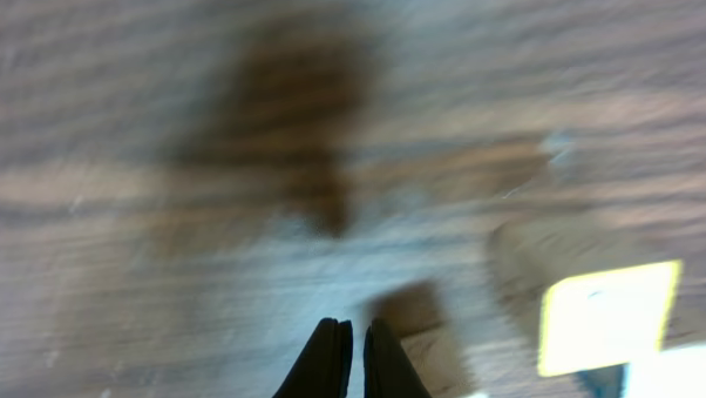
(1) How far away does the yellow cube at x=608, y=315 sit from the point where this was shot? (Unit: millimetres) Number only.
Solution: 96
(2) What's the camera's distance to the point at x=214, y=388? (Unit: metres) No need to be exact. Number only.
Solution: 0.13
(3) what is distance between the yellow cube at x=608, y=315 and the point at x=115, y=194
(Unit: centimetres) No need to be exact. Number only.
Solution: 14
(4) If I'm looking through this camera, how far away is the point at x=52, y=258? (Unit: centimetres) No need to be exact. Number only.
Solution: 11
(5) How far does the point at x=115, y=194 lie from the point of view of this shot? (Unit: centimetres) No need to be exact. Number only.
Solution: 11
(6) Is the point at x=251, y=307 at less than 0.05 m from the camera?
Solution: No
